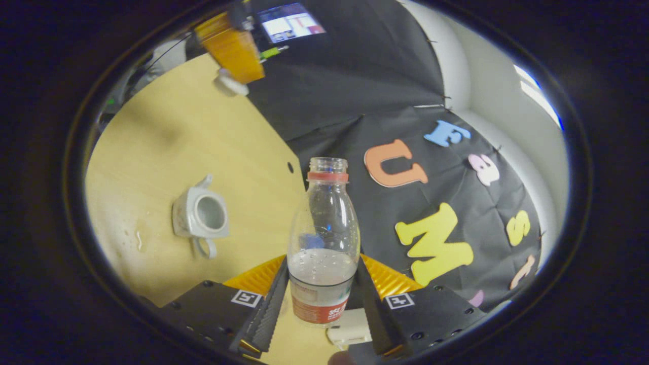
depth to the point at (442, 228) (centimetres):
58.9
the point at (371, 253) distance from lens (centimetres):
64.4
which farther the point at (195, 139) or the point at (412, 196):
point at (412, 196)
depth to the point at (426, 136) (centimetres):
72.4
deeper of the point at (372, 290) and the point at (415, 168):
point at (415, 168)
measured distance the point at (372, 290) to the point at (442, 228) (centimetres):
72.3
